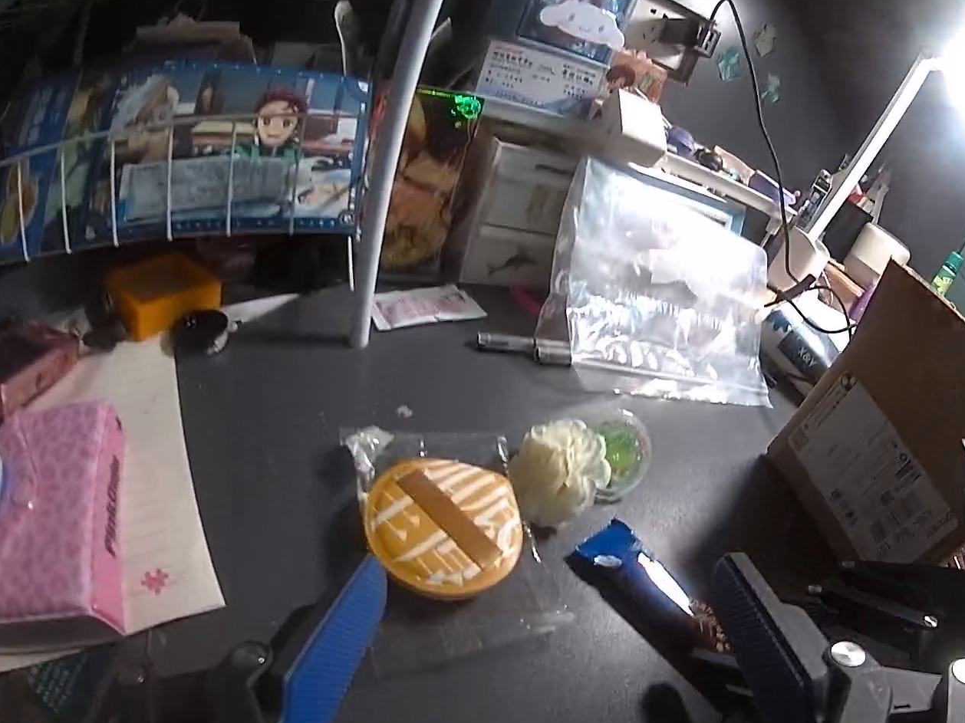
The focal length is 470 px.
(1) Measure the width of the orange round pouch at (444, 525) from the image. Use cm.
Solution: 6.8 cm
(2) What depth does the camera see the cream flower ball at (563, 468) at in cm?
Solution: 22.2 cm
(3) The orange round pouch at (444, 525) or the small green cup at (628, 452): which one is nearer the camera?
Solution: The orange round pouch
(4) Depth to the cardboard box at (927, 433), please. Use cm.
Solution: 21.5 cm
